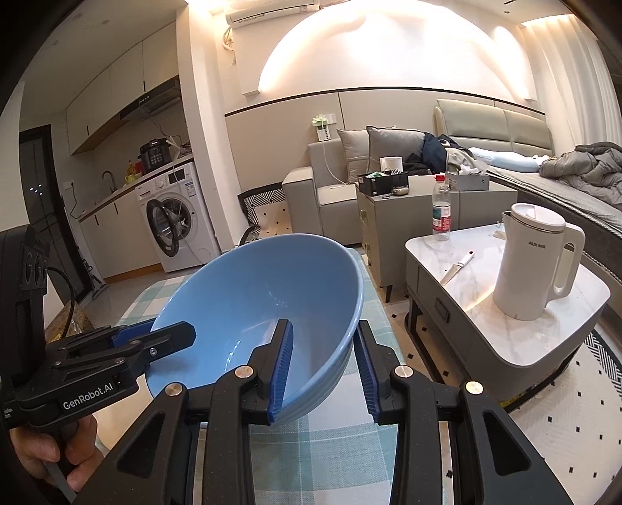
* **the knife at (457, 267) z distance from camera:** 59.5 centimeters
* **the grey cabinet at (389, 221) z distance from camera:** 85.1 centimeters
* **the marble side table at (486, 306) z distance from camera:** 45.1 centimeters
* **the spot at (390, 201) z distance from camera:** 81.4 centimeters
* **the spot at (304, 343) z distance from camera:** 18.7 centimeters
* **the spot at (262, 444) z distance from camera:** 21.8 centimeters
